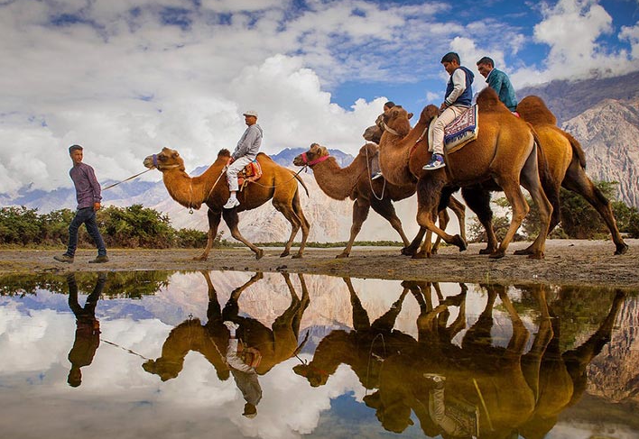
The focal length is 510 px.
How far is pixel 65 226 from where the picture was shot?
59.9 ft

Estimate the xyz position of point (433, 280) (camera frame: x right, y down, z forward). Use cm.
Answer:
(140, 75, 624)

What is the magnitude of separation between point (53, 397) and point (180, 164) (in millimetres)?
9079

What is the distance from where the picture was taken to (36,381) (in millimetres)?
2277

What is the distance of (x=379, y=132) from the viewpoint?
977 centimetres

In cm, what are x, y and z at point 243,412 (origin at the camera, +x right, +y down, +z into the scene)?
(-28, 71, 187)

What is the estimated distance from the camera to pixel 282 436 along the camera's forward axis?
1671 millimetres

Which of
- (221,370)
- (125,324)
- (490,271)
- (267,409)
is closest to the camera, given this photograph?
(267,409)

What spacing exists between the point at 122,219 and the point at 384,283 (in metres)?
13.9

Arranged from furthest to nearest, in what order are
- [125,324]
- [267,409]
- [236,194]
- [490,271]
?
[236,194], [490,271], [125,324], [267,409]

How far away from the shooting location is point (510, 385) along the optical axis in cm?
205

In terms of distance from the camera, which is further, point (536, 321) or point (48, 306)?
point (48, 306)

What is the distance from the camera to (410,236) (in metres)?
30.2

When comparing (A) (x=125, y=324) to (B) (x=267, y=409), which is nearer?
(B) (x=267, y=409)

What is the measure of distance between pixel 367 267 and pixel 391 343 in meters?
4.75

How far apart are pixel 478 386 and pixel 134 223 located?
56.7 ft

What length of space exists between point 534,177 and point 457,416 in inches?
237

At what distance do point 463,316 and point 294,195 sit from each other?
799cm

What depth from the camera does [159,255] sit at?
12.6m

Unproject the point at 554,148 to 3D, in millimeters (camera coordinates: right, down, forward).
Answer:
(3428, -1039, 7405)

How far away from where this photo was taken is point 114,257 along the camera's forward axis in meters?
11.8

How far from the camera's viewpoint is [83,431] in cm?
169

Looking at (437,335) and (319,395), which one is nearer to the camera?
(319,395)
